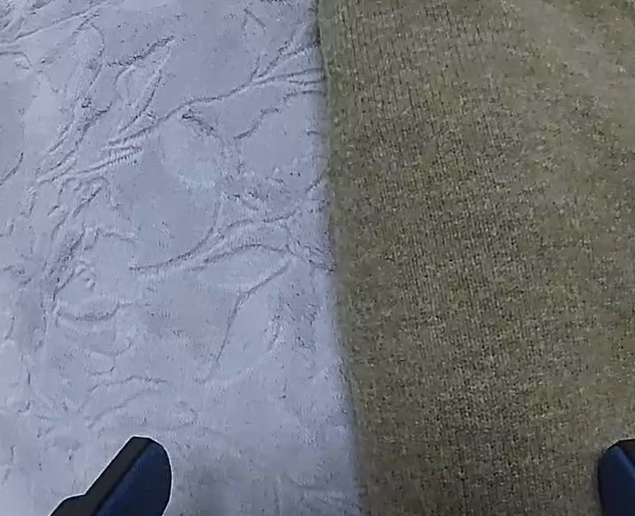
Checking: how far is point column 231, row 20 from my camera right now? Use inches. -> 6.6 in
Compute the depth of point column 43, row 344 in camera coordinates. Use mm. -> 143 mm
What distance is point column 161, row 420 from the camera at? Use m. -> 0.139 m
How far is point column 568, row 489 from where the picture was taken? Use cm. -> 9.2 cm
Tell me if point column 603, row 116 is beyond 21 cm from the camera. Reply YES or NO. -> NO
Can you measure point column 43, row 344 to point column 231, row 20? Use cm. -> 12.3 cm
